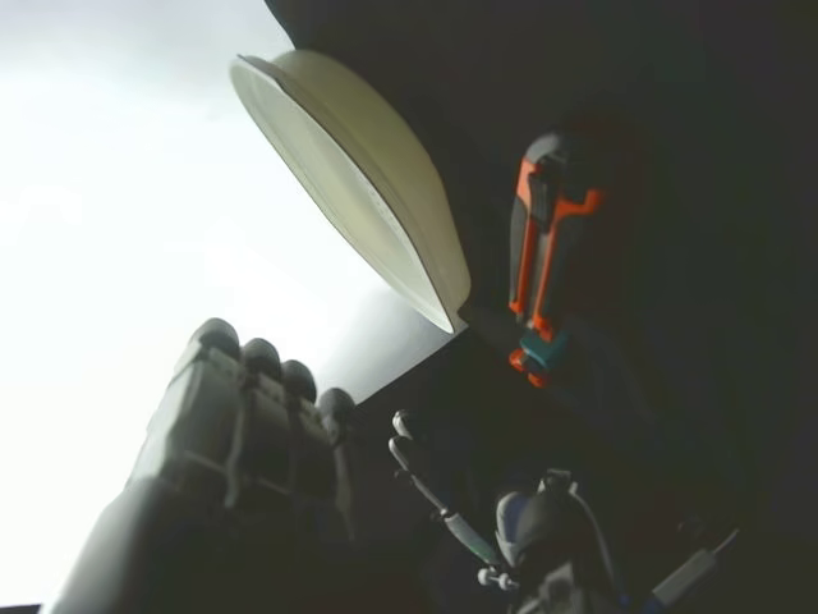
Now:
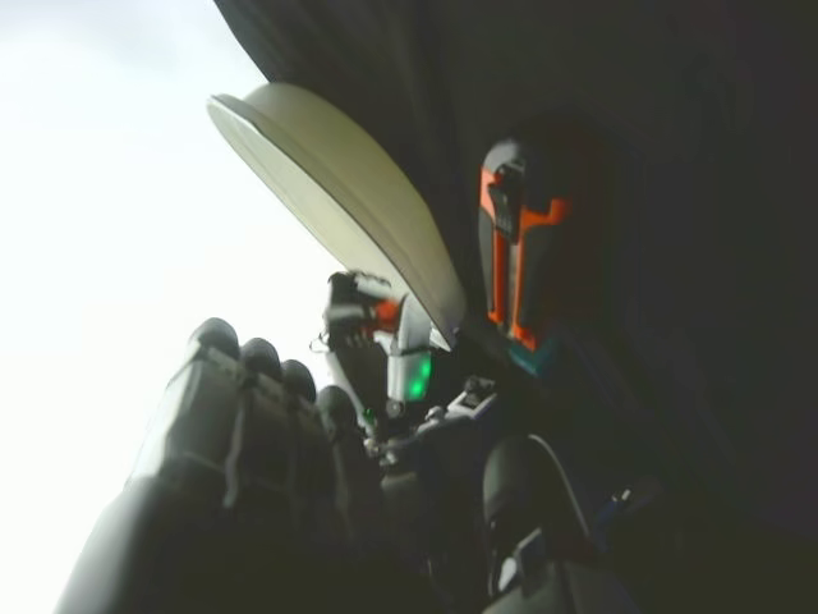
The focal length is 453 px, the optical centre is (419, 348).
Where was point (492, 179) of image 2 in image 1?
[533, 169]
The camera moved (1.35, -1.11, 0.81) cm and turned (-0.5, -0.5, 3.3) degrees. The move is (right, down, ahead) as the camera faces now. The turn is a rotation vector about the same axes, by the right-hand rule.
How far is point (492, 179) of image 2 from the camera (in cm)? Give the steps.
Same point in image 1: (533, 169)
Lens distortion: small
Without the rotation = (533, 169) rotated by (0.5, 0.5, -3.3) degrees = (527, 158)
Disparity in x = 527 - 492 = 35 px
Pixels from centre = 527 - 419 = 108 px
Depth = (focal length × move right - pixels from centre × move ahead) / disparity = (453 × 1.35 - 108 × 0.81) / 35 = (611.55 - 87.48) / 35 = 524.07 / 35 = 15.0 cm
